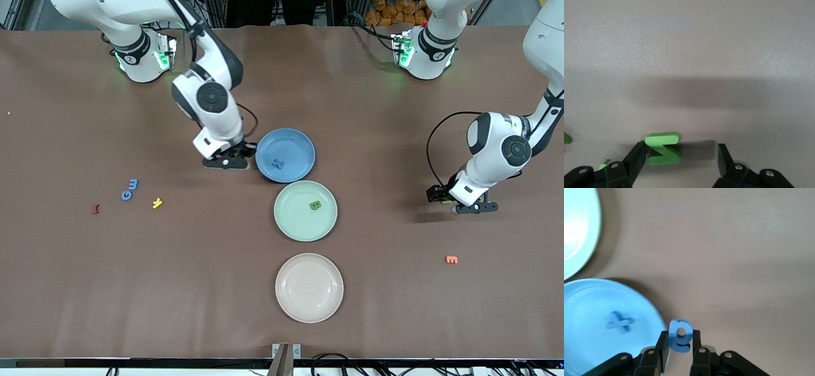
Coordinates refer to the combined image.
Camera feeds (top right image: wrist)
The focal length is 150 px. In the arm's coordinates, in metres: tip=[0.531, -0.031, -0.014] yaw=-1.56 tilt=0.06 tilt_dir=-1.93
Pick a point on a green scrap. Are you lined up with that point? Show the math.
Green scrap: pixel (566, 138)
Spot straight below the gripper: (681, 153)
Gap right in the picture ≈ -0.110 m
Gap up in the picture ≈ 0.025 m
Picture right, in the arm's axes = (cos(yaw), sin(yaw)) = (cos(-1.56), sin(-1.56)) = (0.011, -1.000)
Picture up, in the arm's axes = (-sin(yaw), cos(yaw)) = (1.000, 0.011)
Move = gap right × picture right + gap up × picture up = -0.110 × (0.011, -1.000) + 0.025 × (1.000, 0.011) = (0.024, 0.110) m
New position = tip + move = (0.531, -0.031) + (0.024, 0.110) = (0.555, 0.079) m
Distance to move = √(0.024² + 0.110²) = 0.113 m
Lined up (within 0.02 m)? 0.113 ≥ 0.02, so no
